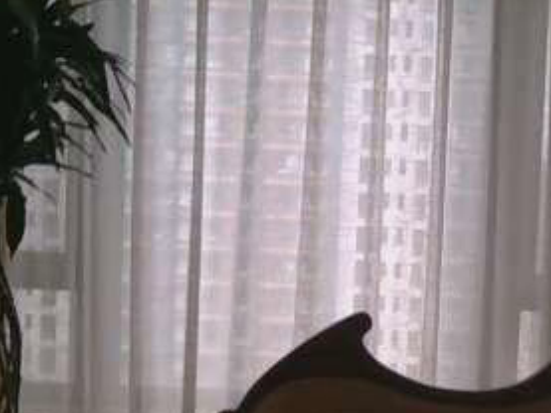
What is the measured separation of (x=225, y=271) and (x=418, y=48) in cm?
93.4

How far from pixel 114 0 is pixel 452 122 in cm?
112.9

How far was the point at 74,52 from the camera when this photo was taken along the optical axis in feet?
6.263

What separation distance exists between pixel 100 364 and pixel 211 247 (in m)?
0.522

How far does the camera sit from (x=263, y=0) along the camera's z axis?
2583 millimetres

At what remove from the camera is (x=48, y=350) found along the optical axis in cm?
259.5

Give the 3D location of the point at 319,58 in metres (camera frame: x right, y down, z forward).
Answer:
(0.143, -0.460, 2.552)

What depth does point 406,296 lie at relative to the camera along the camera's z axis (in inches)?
97.17

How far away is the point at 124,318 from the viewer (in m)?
2.561

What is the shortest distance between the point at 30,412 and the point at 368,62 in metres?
1.551

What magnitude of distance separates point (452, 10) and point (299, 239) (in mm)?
873

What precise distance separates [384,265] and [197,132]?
0.720 m

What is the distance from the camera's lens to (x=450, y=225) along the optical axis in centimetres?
247.4

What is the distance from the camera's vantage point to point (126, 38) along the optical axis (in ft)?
8.615

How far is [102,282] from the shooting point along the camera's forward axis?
257.9 centimetres

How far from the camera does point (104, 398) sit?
8.361 feet

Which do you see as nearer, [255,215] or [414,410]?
[414,410]

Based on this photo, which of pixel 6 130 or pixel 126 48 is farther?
pixel 126 48

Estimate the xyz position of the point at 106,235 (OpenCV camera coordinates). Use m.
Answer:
(-0.531, 0.099, 2.590)

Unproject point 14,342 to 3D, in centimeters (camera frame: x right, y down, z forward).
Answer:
(-60.2, 32.2, 188.6)
